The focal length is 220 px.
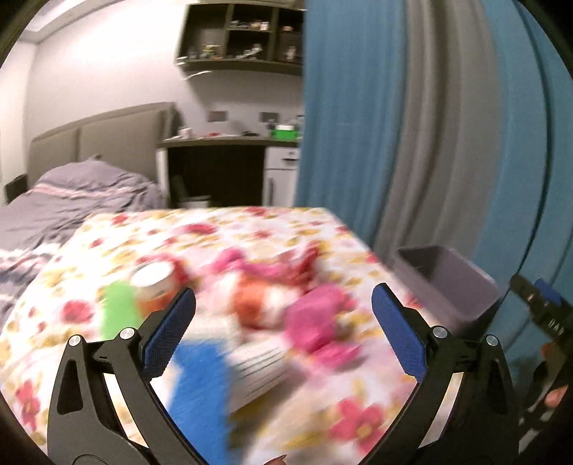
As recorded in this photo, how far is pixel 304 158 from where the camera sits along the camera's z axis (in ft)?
4.227

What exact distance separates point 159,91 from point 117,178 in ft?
2.774

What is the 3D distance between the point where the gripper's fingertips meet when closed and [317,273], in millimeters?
203

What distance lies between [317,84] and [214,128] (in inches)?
40.24

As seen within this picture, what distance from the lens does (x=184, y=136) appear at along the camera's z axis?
1277 mm

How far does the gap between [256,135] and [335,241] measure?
5.150 feet

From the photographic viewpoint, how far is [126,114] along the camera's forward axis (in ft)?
4.160

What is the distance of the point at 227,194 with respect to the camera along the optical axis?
1.605 meters

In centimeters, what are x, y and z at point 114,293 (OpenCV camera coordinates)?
(-25.0, 9.6, 23.8)

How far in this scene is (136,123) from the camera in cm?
125.0

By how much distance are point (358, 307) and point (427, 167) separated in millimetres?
404

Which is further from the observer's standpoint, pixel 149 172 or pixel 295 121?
pixel 295 121

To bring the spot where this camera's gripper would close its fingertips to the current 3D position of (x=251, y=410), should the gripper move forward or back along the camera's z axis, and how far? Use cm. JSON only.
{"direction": "forward", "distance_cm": 3.4}

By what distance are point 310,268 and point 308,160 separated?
3.377ft

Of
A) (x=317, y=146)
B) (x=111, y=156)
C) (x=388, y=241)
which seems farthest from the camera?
(x=111, y=156)

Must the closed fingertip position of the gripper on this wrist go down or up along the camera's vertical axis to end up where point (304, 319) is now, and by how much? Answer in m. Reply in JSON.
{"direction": "down", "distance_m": 0.070}

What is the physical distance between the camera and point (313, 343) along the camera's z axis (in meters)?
0.226

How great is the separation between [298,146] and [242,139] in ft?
1.206

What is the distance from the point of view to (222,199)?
5.343ft

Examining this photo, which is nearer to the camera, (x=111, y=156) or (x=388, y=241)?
(x=388, y=241)

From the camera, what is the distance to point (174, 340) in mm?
79

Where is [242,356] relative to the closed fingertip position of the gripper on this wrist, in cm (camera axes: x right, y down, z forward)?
(-3.8, 8.4, 4.3)

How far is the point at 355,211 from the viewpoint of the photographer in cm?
80.2

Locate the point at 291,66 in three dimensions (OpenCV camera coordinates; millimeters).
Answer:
(56, -1274, 1373)

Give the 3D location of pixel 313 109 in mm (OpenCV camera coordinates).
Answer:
(167, -677, 1111)

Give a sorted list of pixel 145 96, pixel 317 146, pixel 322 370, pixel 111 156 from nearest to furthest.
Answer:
1. pixel 322 370
2. pixel 317 146
3. pixel 111 156
4. pixel 145 96

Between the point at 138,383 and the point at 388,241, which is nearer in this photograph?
the point at 138,383
